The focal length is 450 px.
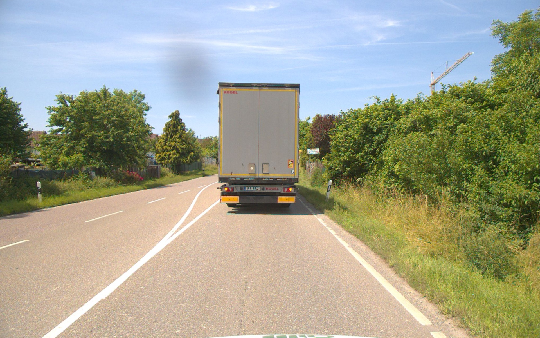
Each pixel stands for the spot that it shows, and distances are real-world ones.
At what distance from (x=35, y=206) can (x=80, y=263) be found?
11355 millimetres

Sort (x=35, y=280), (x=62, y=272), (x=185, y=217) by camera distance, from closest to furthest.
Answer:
(x=35, y=280) < (x=62, y=272) < (x=185, y=217)

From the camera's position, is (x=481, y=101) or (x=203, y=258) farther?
(x=481, y=101)

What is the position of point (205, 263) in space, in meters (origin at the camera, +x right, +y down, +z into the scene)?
(-1.09, 1.47, 7.22)

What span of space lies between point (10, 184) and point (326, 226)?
13485mm

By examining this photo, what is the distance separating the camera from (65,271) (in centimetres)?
658

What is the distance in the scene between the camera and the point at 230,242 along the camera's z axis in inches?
354

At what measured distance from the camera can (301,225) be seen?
38.2 feet

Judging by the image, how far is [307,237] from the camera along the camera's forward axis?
9.85m

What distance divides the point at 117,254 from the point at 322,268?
3.52 metres

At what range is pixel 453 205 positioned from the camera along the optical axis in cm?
1126

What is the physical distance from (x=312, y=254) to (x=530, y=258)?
3969 mm

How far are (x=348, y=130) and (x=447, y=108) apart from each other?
7575 millimetres

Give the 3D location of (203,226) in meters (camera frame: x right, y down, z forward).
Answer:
(-1.79, 1.44, 11.39)

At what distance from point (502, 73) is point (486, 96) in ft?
4.65

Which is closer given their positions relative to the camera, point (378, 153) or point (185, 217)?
point (185, 217)

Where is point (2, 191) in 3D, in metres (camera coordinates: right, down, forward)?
(-10.70, 0.94, 17.84)

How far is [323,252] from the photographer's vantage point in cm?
812

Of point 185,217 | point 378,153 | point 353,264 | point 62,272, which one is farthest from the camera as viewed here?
point 378,153

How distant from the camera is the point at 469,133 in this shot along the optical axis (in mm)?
11462

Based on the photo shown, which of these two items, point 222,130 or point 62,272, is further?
point 222,130

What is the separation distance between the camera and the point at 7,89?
19970 millimetres

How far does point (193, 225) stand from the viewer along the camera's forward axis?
38.0ft
